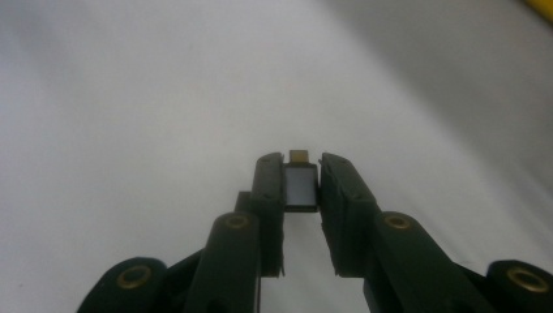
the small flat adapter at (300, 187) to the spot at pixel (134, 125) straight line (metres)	0.11
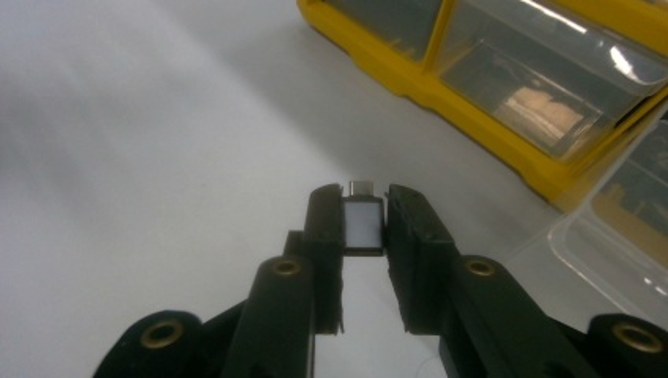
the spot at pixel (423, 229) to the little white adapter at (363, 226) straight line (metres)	0.02
